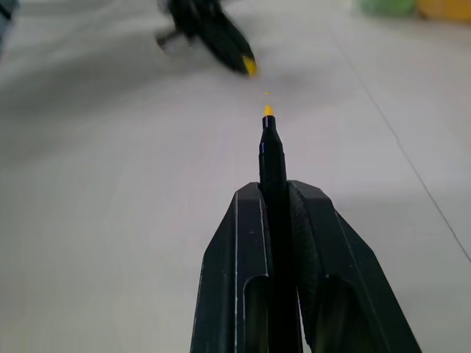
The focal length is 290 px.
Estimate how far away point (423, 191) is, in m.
0.26
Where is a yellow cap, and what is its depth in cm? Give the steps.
Location: (251, 66)
Endpoints: (248, 58), (253, 76)
Size in pixels = √((253 - 248)² + (76 - 58)²) = 19 px
True size ≈ 1.9 cm
Depth = focal length · true size / size in pixels = 290 · 1.9 / 19 = 29.0 cm
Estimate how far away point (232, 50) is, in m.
0.31
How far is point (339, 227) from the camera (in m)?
0.07
